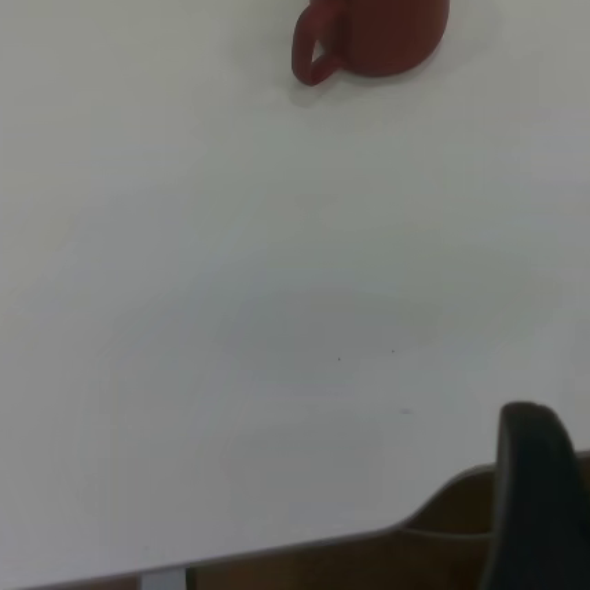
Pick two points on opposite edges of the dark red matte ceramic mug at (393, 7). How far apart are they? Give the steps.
Real span ≈ 9.2 cm
Endpoints: (307, 7), (447, 7)
Span in the image = 447 - 307 = 140 px
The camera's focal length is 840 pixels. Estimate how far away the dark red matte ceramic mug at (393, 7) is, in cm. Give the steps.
Depth = focal length * real span / span in the image = 840 * 9.2 / 140 = 55.2 cm
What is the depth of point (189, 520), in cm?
44.1
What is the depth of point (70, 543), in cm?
43.6
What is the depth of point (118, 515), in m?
0.44
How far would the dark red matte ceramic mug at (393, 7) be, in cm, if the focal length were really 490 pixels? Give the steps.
Depth = focal length * real span / span in the image = 490 * 9.2 / 140 = 32.2 cm
